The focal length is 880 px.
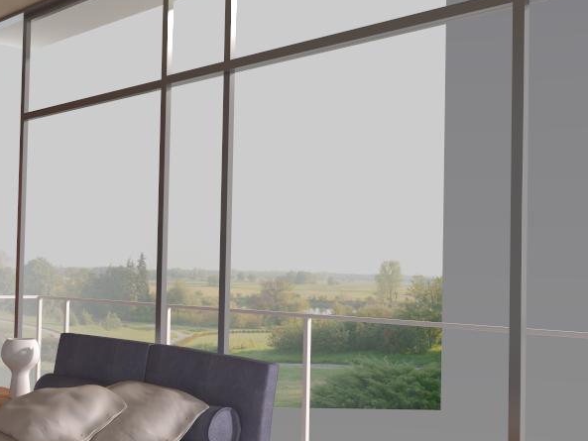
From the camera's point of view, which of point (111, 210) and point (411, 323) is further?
point (111, 210)

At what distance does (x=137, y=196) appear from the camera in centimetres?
2366

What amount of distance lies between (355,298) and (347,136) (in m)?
4.46

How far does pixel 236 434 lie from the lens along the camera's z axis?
3.68m

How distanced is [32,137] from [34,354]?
1959cm

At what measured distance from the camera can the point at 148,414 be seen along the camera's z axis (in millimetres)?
3652

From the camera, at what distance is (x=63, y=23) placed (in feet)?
21.4

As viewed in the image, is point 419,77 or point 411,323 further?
point 419,77

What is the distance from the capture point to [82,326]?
76.4 ft

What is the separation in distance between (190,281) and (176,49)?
251 inches

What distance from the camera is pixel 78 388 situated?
12.7 ft

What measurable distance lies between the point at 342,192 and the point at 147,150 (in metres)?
5.47

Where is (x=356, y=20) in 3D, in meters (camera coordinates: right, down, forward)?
(1.70, -5.52, 24.63)

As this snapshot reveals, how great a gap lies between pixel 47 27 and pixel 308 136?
17824 millimetres

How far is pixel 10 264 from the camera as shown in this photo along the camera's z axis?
76.0ft

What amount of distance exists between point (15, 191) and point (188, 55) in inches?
237

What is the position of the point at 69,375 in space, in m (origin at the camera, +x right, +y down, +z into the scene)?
(-1.22, 0.84, 4.68)

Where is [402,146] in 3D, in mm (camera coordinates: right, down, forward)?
(2954, -2040, 24567)

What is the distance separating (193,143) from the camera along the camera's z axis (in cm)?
2392

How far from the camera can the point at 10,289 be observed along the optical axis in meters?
23.1

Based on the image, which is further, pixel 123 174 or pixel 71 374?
pixel 123 174
